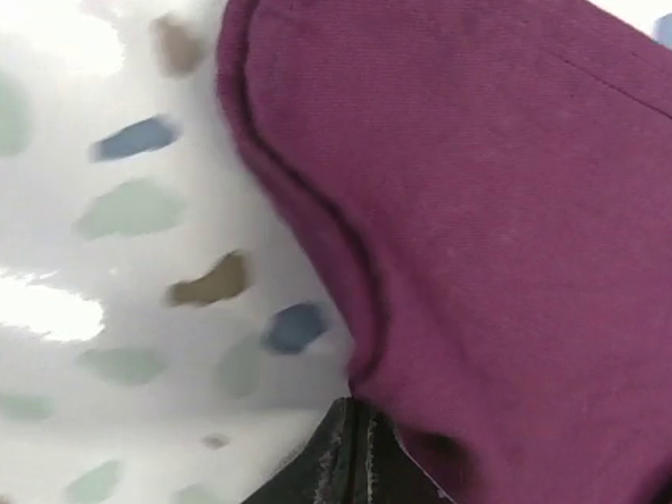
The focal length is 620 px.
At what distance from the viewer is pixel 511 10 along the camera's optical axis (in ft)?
0.441

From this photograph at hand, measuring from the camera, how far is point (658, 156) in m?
0.147

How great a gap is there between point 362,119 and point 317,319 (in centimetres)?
4.7

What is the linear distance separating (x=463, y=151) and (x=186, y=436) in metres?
0.094

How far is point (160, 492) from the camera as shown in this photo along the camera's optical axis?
15.3cm

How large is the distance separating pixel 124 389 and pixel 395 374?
0.063 metres

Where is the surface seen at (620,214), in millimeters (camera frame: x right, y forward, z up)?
(71, 150, 9)

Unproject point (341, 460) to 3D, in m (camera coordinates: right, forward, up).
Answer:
(0.001, 0.100, -0.034)

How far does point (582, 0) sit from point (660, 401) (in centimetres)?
11.0

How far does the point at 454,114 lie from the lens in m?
0.139

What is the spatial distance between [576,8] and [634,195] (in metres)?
0.047

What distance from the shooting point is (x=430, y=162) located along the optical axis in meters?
0.140

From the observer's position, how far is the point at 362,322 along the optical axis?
0.145m

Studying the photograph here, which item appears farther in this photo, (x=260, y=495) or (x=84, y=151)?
(x=84, y=151)

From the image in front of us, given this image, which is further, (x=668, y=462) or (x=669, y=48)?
(x=668, y=462)

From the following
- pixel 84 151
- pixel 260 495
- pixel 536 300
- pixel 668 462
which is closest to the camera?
pixel 260 495

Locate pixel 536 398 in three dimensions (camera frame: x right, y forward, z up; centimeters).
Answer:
(5.4, 16.0, -4.0)

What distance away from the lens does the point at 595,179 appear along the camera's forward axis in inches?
5.78

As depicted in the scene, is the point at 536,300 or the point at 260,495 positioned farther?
the point at 536,300

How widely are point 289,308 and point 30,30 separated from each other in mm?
74

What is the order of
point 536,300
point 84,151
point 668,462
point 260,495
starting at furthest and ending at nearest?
point 668,462
point 536,300
point 84,151
point 260,495

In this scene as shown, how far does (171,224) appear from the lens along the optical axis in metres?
0.136

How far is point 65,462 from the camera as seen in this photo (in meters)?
0.146
